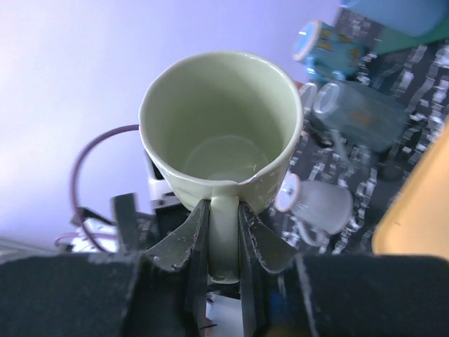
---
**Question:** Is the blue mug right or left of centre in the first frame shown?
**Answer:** right

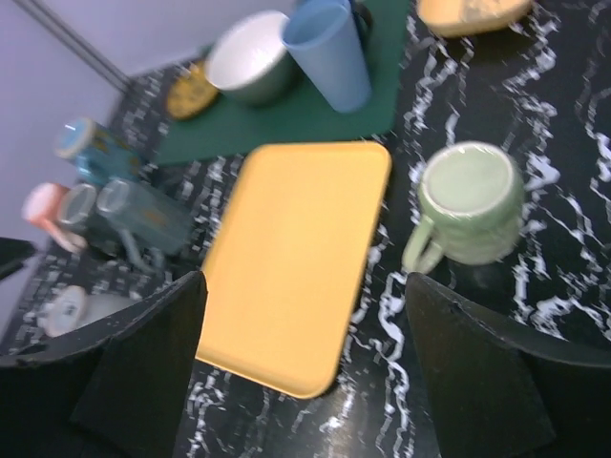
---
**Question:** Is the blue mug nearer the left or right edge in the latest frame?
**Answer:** left

